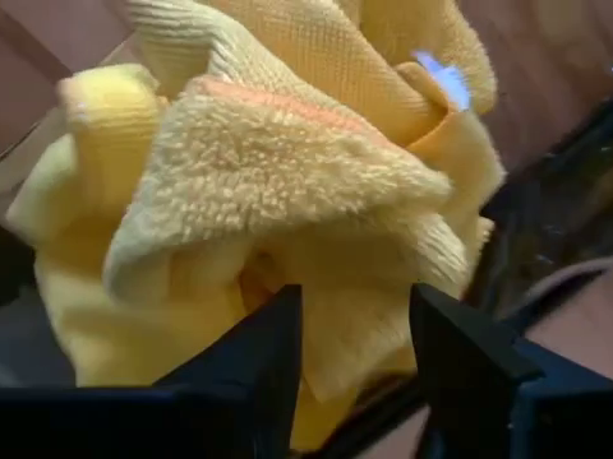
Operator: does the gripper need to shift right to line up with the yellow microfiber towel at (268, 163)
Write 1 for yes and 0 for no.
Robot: 0
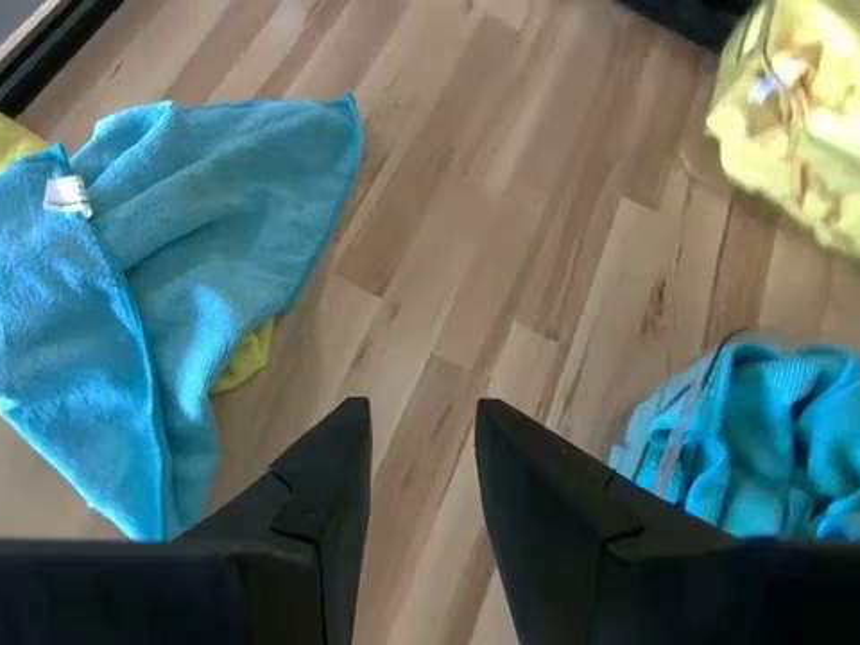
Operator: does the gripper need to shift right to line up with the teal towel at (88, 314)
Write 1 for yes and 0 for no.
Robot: 0
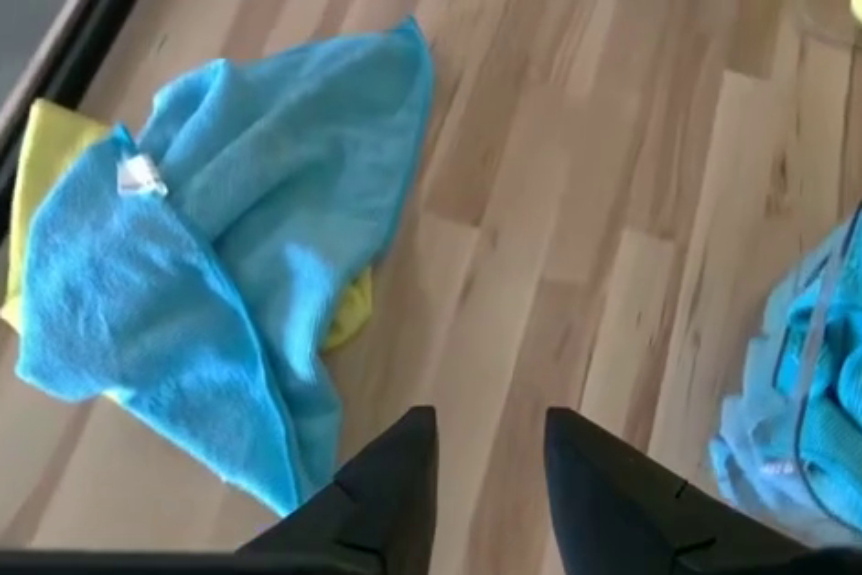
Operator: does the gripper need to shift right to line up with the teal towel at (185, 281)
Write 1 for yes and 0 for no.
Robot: 0
